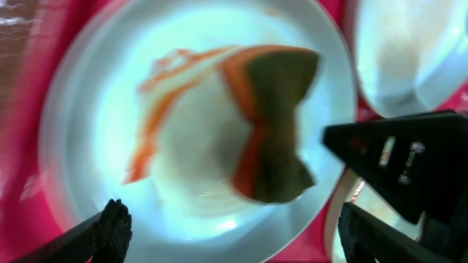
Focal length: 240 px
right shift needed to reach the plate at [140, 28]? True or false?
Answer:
false
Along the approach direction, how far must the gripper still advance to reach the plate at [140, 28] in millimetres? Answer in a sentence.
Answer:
Projected onto the approach axis, the distance from the fingertips to the plate at [140, 28] comes to 56 mm.
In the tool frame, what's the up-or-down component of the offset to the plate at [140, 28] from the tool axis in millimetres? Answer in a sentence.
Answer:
From the hand camera's perspective, the plate at [140, 28] is offset from the gripper centerline by 67 mm up.
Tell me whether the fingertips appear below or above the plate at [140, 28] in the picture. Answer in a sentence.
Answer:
The fingertips appear below the plate at [140, 28] in the picture.
